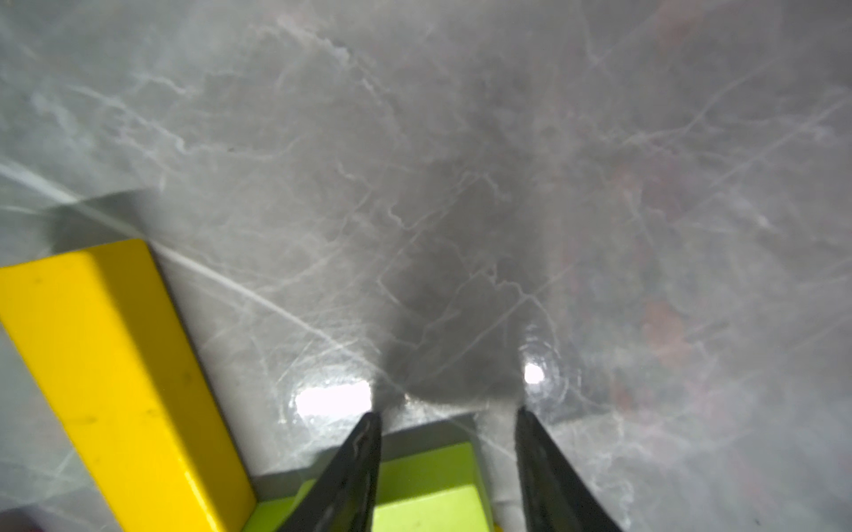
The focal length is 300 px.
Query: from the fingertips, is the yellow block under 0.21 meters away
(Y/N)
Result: Y
